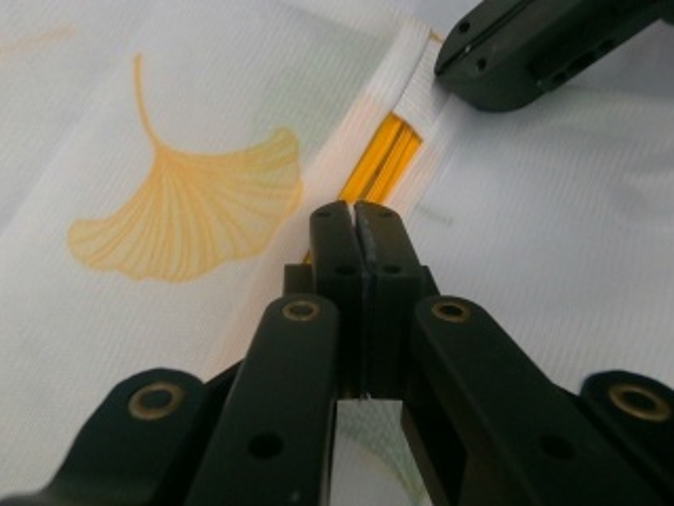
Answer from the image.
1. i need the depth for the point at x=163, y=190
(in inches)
4.2
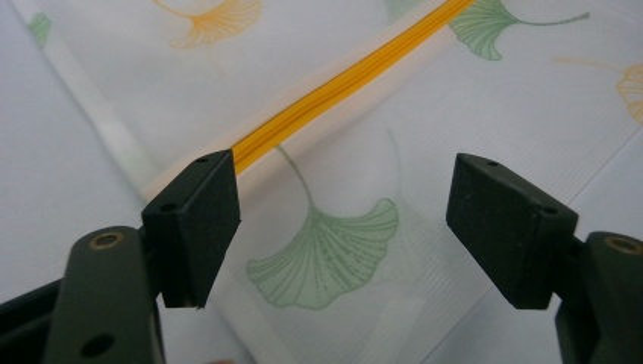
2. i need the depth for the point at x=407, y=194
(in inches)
4.9
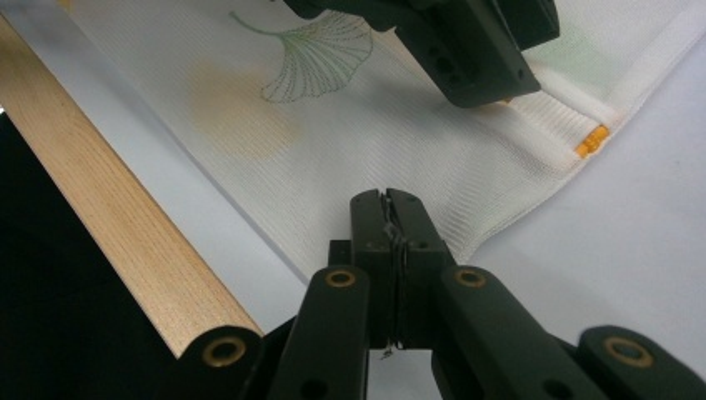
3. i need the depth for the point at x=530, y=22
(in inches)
4.1
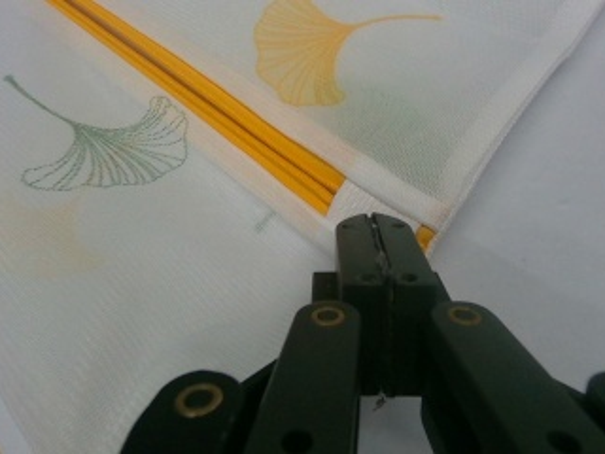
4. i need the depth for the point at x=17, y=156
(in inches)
6.0
